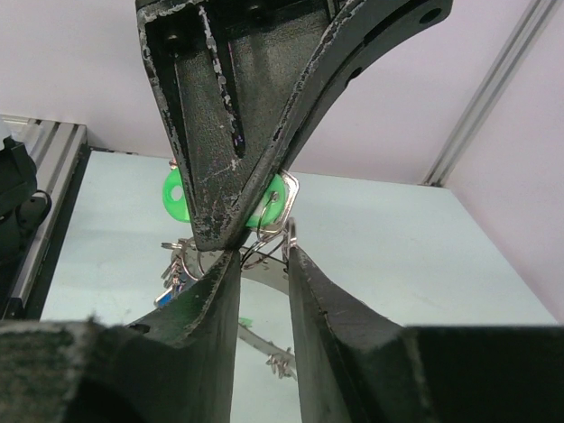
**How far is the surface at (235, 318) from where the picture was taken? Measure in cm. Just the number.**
11.8

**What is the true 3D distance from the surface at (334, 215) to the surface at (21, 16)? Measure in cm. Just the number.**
56.2

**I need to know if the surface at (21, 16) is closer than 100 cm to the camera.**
yes

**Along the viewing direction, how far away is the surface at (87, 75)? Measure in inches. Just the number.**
24.2

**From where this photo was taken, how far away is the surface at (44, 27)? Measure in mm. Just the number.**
558

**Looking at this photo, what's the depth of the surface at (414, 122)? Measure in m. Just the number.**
0.791

